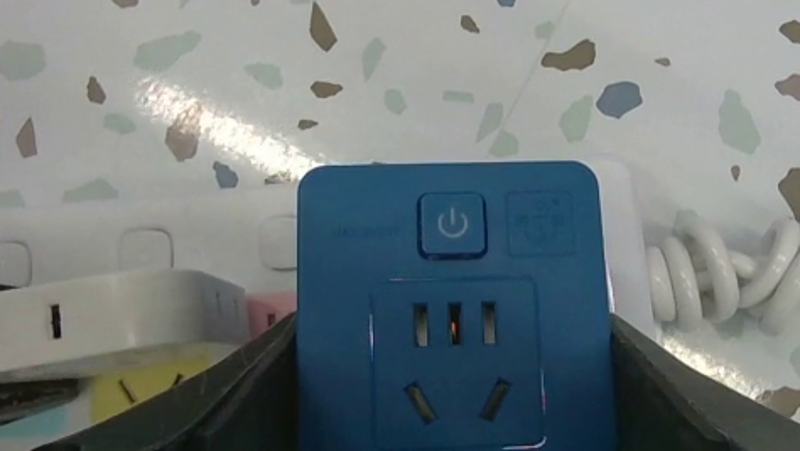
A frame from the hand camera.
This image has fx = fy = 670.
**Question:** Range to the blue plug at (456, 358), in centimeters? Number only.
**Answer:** 12.1

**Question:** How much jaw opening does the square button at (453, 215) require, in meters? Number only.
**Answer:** 0.012

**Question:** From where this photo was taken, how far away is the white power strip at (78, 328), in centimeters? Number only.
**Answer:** 13.3

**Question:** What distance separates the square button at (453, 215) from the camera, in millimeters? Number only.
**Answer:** 127

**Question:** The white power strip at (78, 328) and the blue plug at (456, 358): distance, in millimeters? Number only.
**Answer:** 77

